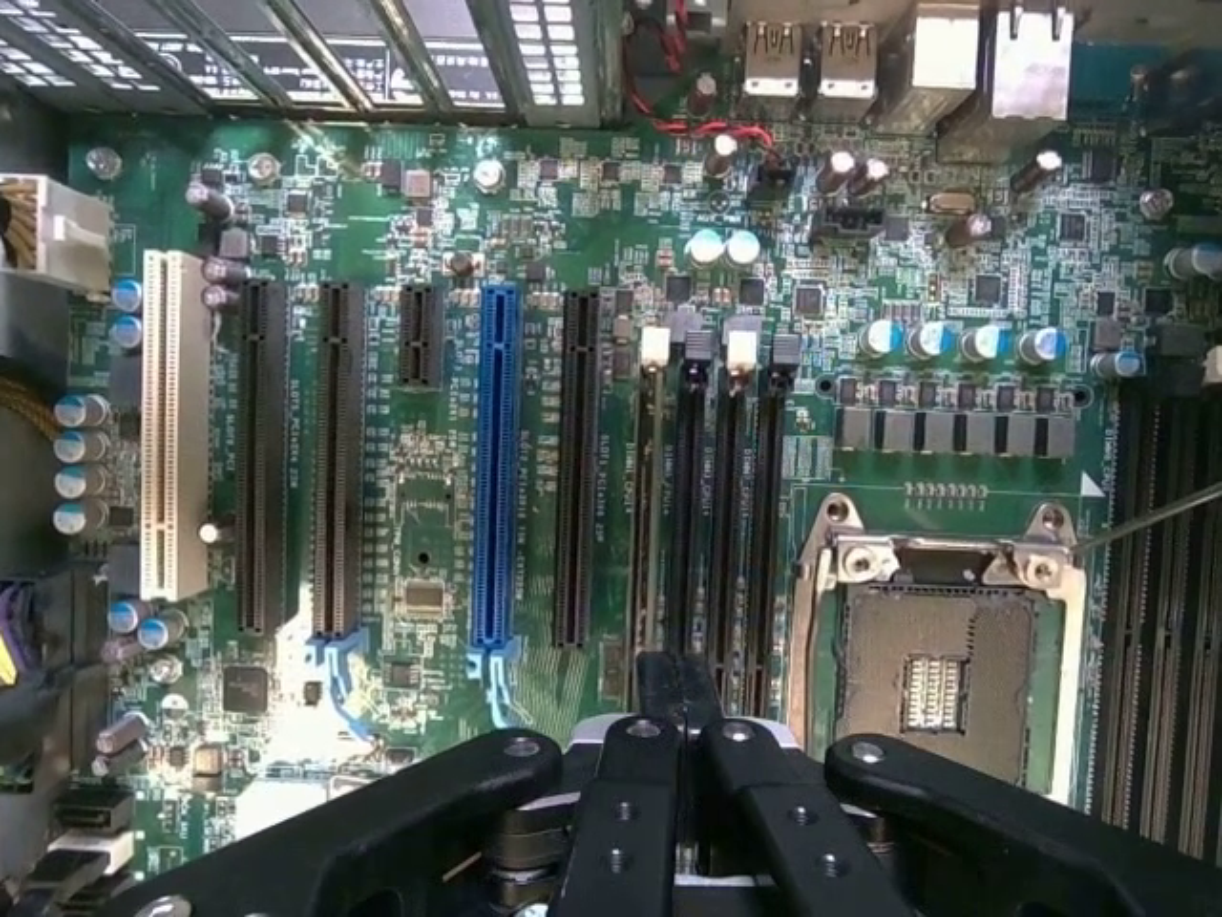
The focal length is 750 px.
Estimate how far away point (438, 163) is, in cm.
19.0
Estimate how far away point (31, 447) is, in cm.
18.8
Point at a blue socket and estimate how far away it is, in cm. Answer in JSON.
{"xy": [499, 467], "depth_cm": 18.5}
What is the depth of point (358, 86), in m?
0.177
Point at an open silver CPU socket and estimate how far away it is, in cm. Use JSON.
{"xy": [936, 642], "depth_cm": 19.4}
